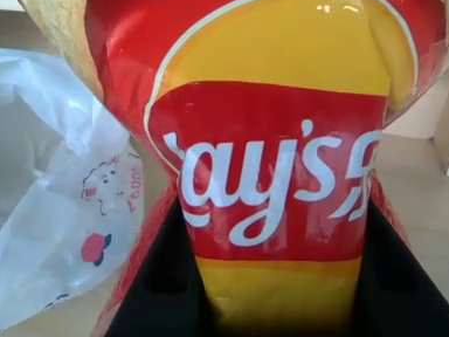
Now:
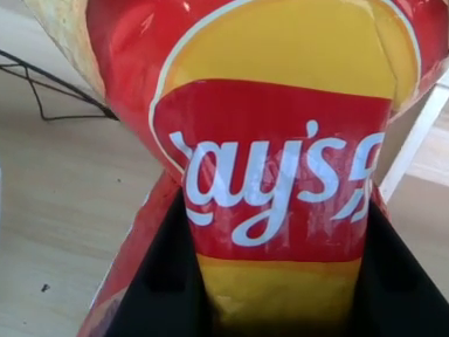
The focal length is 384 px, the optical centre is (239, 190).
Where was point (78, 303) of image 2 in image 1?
hidden
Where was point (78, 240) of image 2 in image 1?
hidden
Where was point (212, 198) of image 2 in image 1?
moved
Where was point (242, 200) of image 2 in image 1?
moved
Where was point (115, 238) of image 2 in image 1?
hidden
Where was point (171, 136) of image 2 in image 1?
on the gripper
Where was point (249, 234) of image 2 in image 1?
moved
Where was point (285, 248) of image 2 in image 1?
moved
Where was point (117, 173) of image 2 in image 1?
hidden
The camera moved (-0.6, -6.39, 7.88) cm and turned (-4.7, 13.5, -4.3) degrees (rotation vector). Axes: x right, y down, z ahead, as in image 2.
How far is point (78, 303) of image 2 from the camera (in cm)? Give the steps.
Match in image 1: hidden, so can't triangulate
Estimated depth ≈ 27.9 cm
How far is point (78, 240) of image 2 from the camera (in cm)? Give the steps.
Match in image 1: hidden, so can't triangulate
Estimated depth ≈ 32.4 cm
